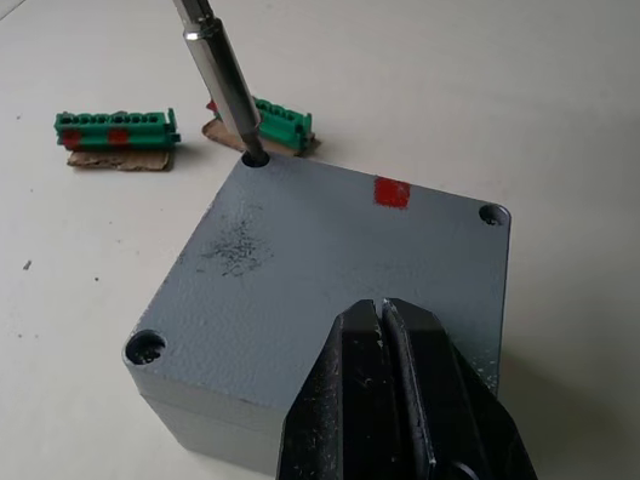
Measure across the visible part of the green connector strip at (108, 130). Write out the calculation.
Actual size ≈ 4.7 cm
Opposite edges: (57, 132), (176, 128)
Size in pixels = √((176 − 57)² + (132 − 128)²) = 119 px
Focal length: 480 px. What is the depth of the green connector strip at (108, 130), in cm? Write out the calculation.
Depth = focal length × actual size ÷ size in pixels = 480 × 4.7 ÷ 119 = 19.0 cm
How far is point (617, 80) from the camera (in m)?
0.280
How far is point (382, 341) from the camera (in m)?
0.082
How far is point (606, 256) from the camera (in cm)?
20.0
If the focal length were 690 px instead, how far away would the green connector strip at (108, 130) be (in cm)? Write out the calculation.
Depth = focal length × actual size ÷ size in pixels = 690 × 4.7 ÷ 119 = 27.3 cm
